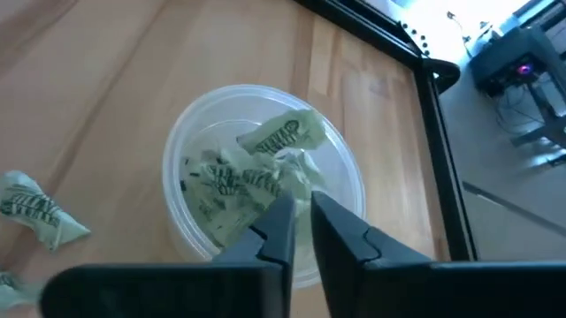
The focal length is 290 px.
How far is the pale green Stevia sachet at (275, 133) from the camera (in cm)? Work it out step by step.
Real size ≈ 5.1 cm
Edge pixels: (236, 139), (323, 126)
Size in pixels = √((323 - 236)² + (139 - 126)²) = 88 px
Depth = focal length · real size / size in pixels = 290 · 5.1 / 88 = 16.8 cm
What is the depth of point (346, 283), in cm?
6.8
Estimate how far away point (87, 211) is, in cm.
17.0
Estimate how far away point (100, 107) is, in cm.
20.2
